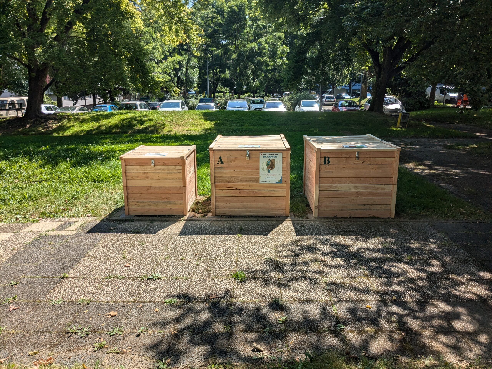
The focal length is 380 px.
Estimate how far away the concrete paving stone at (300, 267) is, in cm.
371.2
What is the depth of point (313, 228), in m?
4.849
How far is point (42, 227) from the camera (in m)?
4.907
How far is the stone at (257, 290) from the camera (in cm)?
332.9
